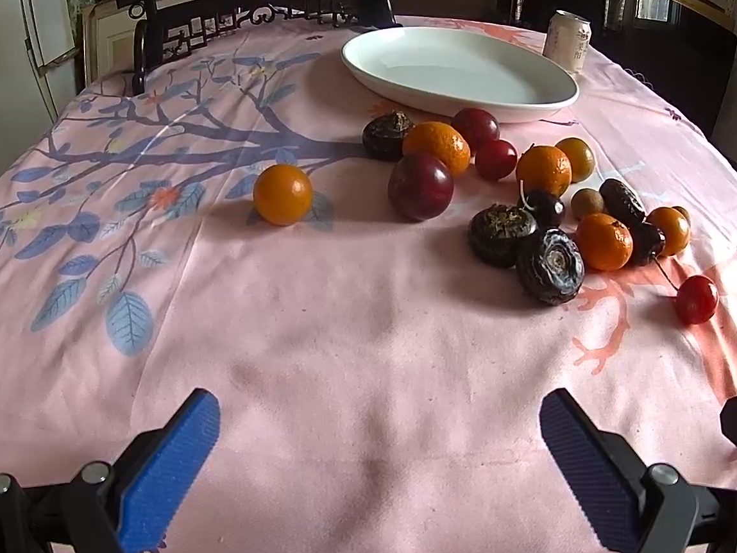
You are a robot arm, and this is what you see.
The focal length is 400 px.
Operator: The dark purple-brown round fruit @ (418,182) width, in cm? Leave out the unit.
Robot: 3.8
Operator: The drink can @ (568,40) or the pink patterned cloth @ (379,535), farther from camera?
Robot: drink can
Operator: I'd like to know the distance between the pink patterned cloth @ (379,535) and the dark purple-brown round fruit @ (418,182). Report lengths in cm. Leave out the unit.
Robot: 17.9
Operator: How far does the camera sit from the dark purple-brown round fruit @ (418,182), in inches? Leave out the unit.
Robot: 8.6
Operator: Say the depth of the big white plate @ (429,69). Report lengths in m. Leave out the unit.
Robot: 0.406
